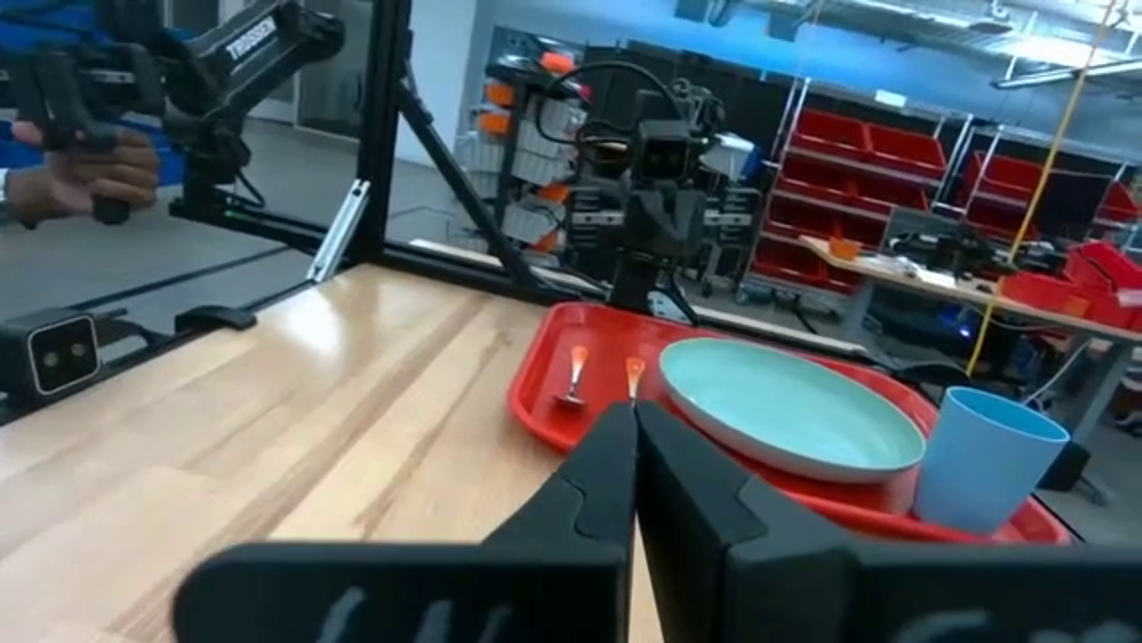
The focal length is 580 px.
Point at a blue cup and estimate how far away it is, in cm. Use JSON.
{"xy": [996, 443], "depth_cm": 39.3}
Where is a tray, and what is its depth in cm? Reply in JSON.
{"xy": [620, 336], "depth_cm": 69.6}
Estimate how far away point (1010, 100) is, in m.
4.141
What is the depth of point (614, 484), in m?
0.071
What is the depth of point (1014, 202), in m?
3.669
